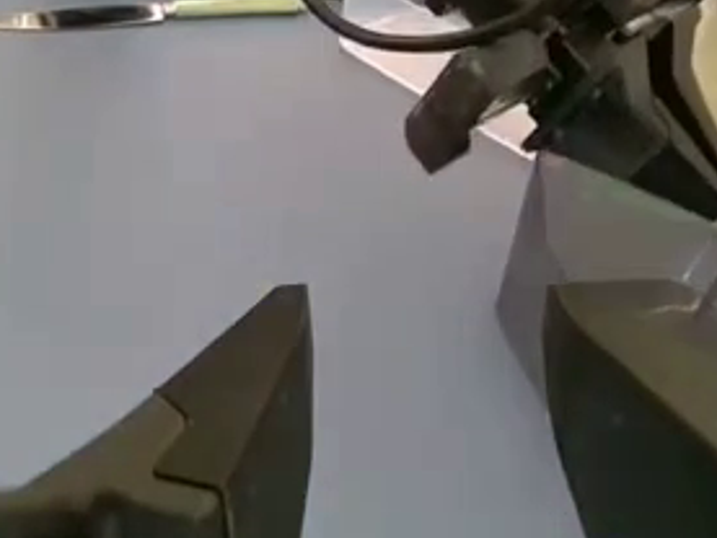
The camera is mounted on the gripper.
The estimated depth of the point at column 179, row 311 from the camera is 14 in.
Weighing the point at column 355, row 182 against the point at column 135, row 334 for camera distance, the nearer is the point at column 135, row 334.
The depth of the point at column 340, row 200 is 17 in.
Looking through the camera, the point at column 125, row 117 is about 17 in away.
In this image, the depth of the point at column 213, row 221 is roughly 16 in.
The point at column 262, row 135 sits 18 in from the camera.
Going straight from the point at column 355, row 182 to the point at column 213, row 221 covers 3 in.
